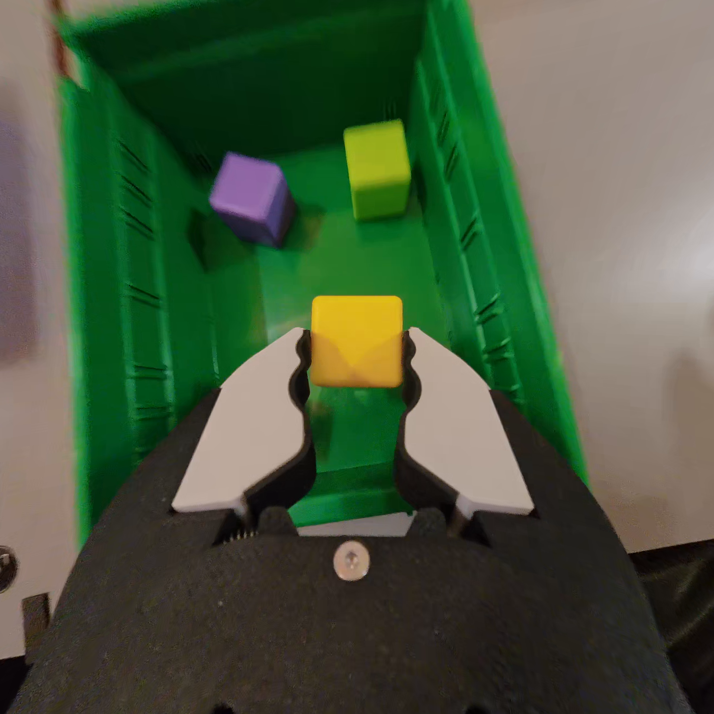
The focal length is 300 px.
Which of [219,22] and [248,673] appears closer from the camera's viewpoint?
[248,673]

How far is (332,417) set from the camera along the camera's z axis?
22.6cm

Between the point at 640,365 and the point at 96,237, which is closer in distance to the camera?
the point at 96,237

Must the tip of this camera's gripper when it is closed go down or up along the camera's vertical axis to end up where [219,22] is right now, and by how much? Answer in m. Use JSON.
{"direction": "up", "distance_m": 0.180}

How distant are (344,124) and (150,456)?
10.56 inches

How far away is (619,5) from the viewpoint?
252 mm

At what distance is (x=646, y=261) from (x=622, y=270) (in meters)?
0.019

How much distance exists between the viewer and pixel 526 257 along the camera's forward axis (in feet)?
0.427

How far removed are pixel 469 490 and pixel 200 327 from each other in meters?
0.222

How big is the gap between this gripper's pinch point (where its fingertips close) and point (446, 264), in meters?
0.105

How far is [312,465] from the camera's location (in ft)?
0.252

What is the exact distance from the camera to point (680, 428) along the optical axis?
21.0 centimetres

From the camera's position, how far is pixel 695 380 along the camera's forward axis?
21.3 cm

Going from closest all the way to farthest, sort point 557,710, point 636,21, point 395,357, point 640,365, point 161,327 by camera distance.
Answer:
1. point 557,710
2. point 395,357
3. point 161,327
4. point 640,365
5. point 636,21

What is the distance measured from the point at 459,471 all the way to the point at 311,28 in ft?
0.824

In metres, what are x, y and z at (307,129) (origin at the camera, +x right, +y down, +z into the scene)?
(-0.039, -0.179, 0.236)

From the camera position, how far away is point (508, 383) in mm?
155

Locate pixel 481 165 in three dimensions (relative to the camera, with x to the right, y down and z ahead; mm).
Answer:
(62, -96, 150)

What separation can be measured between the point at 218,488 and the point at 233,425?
1.9cm

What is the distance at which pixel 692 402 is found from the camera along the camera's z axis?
0.212 meters

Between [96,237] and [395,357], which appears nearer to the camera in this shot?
[395,357]

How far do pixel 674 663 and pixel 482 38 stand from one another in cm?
54.3

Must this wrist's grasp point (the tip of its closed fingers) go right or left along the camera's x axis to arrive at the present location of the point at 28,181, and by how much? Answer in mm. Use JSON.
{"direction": "left", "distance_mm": 305}

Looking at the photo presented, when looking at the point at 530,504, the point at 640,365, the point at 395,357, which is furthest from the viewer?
the point at 640,365

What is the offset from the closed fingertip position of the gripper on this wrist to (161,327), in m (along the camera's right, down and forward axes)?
(-0.123, -0.009, 0.046)

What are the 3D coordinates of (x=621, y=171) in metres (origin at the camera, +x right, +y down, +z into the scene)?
(0.209, -0.146, 0.236)

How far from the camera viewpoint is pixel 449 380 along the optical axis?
0.317ft
